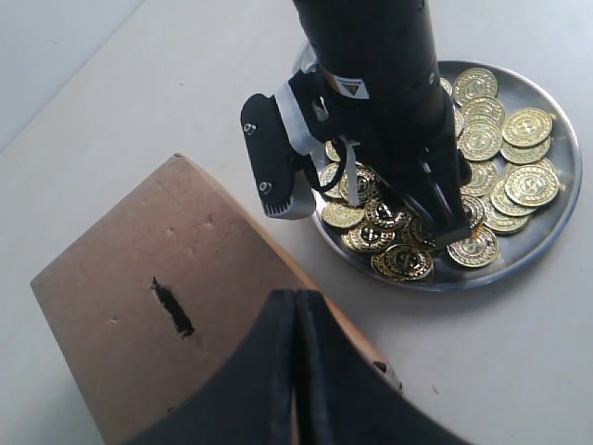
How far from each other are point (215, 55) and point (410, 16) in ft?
1.195

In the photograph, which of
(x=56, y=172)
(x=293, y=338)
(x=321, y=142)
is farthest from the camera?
(x=56, y=172)

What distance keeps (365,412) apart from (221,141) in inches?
16.15

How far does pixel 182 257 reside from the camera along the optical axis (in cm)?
27.7

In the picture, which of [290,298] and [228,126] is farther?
[228,126]

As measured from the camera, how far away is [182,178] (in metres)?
0.305

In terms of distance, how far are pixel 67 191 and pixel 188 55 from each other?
203 millimetres

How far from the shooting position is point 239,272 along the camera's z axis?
261mm

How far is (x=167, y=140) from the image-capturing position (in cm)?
48.1

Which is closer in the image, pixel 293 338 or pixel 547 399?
pixel 293 338

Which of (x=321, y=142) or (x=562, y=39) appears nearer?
(x=321, y=142)

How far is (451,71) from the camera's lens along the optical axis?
0.398 meters

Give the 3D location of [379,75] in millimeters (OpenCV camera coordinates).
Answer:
(39, -59, 213)

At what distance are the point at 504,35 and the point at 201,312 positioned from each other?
1.155ft

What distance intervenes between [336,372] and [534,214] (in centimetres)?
29.9

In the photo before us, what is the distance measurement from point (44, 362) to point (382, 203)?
32.4 centimetres

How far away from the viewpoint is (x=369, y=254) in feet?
1.131

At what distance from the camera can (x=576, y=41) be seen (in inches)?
15.10

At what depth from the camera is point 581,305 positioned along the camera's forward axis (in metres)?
0.297

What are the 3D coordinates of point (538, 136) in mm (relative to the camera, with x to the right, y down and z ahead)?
(184, -49, 347)

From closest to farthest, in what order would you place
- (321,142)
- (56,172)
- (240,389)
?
(240,389) < (321,142) < (56,172)

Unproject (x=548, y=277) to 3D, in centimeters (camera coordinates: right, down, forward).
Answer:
(17.1, 5.1, 31.0)

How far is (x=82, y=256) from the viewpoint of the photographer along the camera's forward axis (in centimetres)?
30.1
